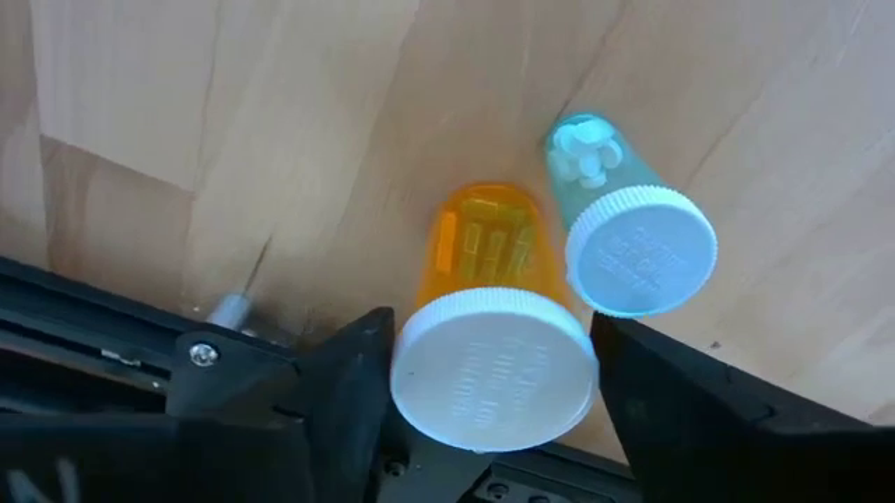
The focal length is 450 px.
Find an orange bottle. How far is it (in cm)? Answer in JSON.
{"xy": [495, 358], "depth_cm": 9.4}
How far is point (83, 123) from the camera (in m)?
0.139
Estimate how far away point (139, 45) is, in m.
0.126
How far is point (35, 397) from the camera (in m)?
0.191
